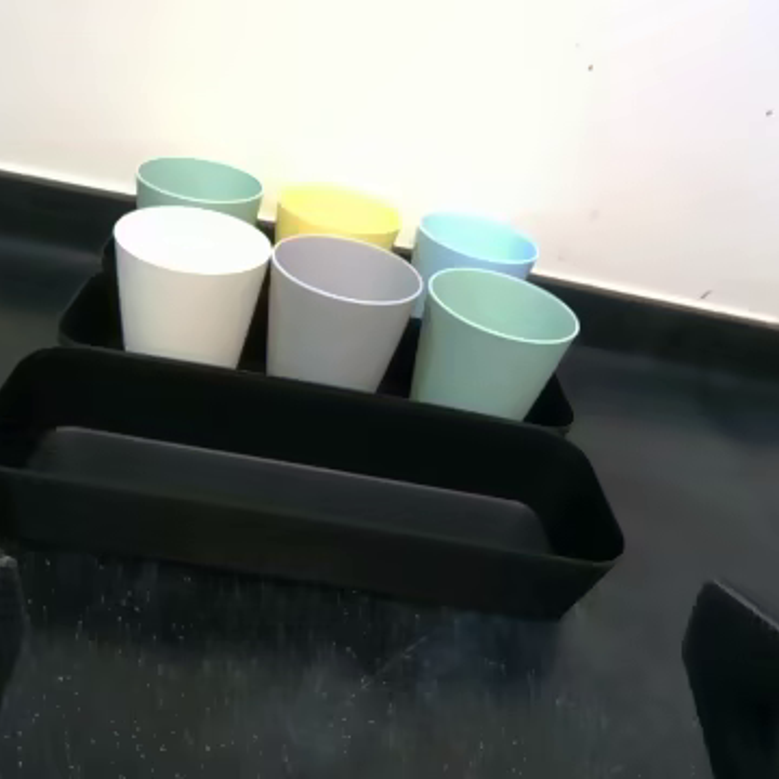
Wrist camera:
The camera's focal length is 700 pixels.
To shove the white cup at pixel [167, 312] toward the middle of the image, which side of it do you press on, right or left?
left
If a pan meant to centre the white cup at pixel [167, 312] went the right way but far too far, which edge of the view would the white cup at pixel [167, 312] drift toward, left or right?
right
